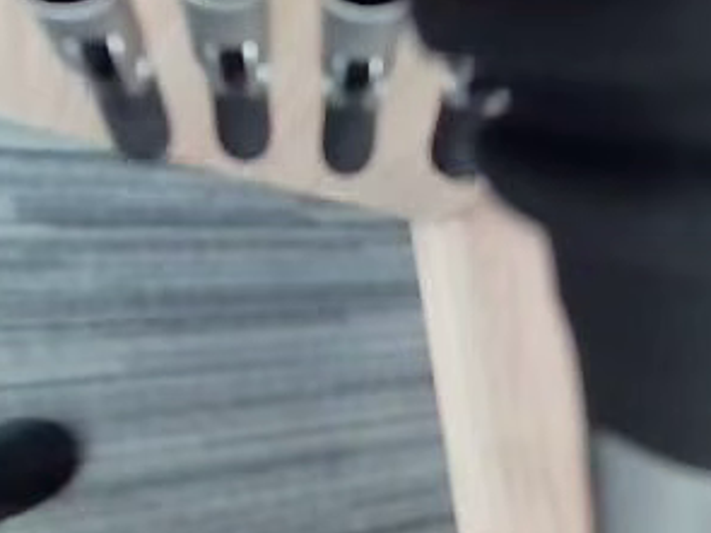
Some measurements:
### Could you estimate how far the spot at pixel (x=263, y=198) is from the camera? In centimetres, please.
66.5 centimetres from the camera.

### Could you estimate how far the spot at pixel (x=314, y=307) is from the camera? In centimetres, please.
66.0 centimetres from the camera.

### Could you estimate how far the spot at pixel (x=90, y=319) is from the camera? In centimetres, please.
57.4 centimetres from the camera.

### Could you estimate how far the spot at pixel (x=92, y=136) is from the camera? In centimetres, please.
54.4 centimetres from the camera.

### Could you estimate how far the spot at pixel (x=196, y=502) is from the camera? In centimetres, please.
57.4 centimetres from the camera.

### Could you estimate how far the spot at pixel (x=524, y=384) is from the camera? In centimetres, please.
66.1 centimetres from the camera.

